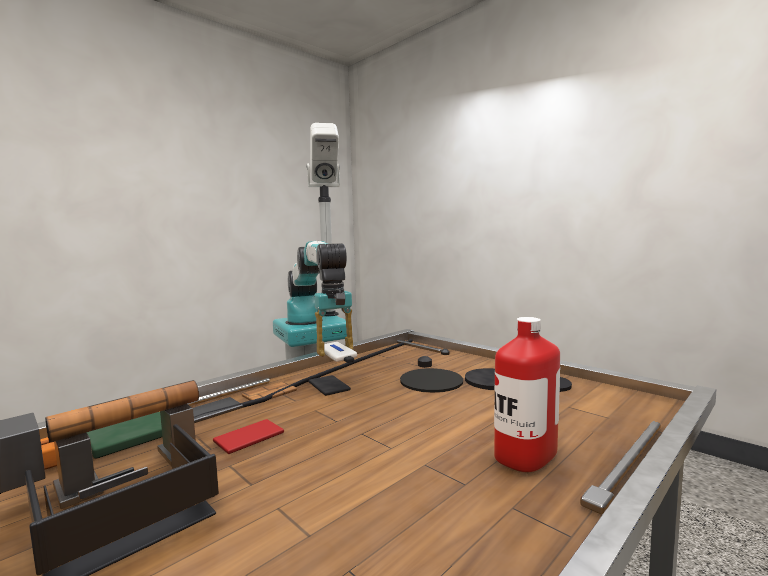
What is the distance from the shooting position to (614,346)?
8.247 ft

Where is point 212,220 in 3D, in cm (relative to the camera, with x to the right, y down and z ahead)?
(-131.1, -51.6, 316.4)

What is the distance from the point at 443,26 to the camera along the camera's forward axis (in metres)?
3.14

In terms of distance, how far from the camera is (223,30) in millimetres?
3118

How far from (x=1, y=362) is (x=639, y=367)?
12.154ft

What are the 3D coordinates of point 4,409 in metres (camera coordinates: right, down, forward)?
(-2.210, 0.707, 2.410)

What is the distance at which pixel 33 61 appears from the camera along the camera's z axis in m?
2.39

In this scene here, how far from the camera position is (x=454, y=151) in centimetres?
318.9

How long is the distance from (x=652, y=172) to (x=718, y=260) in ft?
1.87

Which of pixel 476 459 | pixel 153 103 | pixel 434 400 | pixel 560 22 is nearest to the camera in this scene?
pixel 476 459

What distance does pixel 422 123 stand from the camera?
11.097ft

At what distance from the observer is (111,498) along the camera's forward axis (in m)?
0.55

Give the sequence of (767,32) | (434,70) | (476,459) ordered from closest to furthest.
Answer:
(476,459) < (767,32) < (434,70)

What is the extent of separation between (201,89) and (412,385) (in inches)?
114.85

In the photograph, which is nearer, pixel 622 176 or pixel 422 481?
pixel 422 481

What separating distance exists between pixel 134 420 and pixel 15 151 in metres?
2.34

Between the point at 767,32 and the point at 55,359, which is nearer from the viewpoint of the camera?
the point at 767,32

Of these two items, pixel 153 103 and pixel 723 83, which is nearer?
pixel 723 83

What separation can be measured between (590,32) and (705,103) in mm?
779

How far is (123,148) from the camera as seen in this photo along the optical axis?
8.946ft

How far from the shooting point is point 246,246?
132.66 inches

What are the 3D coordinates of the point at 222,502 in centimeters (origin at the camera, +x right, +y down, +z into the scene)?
(-26.7, 35.5, 68.4)

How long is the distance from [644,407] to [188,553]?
3.307 ft
